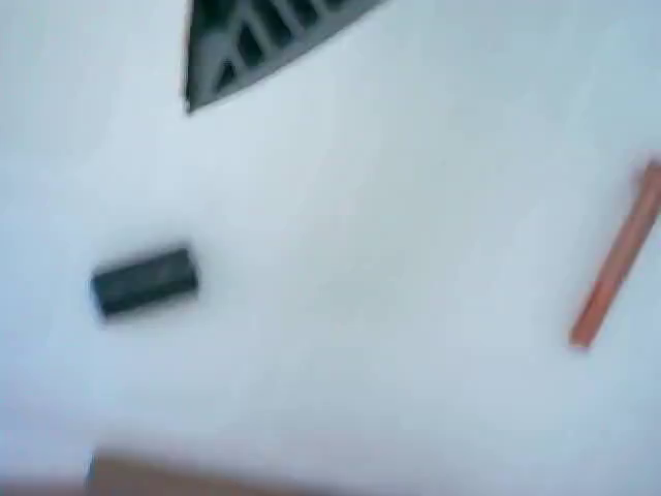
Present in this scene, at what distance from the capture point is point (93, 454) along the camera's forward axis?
327 millimetres

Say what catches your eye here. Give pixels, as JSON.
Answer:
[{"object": "sleeve", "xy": [146, 280]}, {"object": "bolt", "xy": [618, 259]}]

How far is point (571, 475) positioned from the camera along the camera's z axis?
31.4 centimetres

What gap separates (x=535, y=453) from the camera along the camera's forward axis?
321 millimetres

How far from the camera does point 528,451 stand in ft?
1.055

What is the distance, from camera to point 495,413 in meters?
0.331
